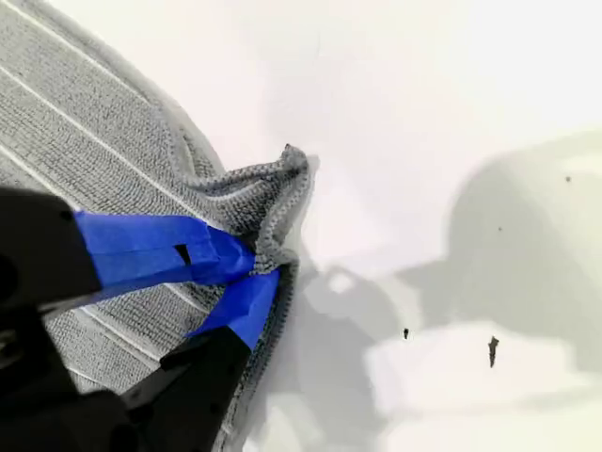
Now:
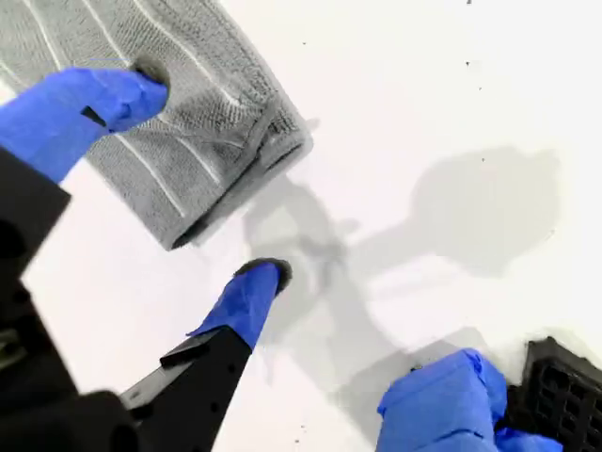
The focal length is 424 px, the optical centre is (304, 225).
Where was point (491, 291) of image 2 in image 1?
out of view
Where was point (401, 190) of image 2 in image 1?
out of view
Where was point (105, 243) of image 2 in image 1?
out of view
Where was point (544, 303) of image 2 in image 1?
out of view
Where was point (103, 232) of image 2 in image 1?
out of view
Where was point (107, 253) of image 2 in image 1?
out of view
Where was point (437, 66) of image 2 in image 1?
out of view
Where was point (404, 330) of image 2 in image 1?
out of view
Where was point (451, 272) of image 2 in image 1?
out of view
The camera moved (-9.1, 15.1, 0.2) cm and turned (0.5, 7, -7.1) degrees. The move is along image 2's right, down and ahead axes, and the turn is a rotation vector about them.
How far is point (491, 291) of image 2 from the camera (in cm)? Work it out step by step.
In image 1: out of view, so can't triangulate
Depth by eye ≈ 17.8 cm
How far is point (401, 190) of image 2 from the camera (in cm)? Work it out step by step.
In image 1: out of view, so can't triangulate
Depth by eye ≈ 18.4 cm
